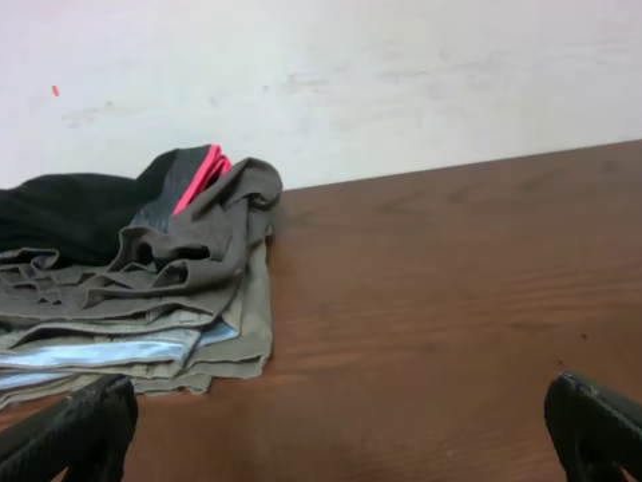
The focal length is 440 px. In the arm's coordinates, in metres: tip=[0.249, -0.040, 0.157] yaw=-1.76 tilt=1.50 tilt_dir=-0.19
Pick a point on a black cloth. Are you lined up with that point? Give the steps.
Black cloth: pixel (64, 213)
Spot straight below the gripper: below the picture
Offset right in the picture ≈ -0.260 m
Offset up in the picture ≈ 0.290 m
Picture right, in the arm's axes = (cos(yaw), sin(yaw)) = (cos(-1.76), sin(-1.76)) = (-0.188, -0.982)
Picture up, in the arm's axes = (-sin(yaw), cos(yaw)) = (0.982, -0.188)
Move = offset right × picture right + offset up × picture up = -0.260 × (-0.188, -0.982) + 0.290 × (0.982, -0.188) = (0.334, 0.201) m
Target = tip + move = (0.249, -0.040) + (0.334, 0.201) = (0.583, 0.161) m
Distance to move = √(0.334² + 0.201²) = 0.390 m
Lined up (within 0.02 m)? 0.390 ≥ 0.02, so no
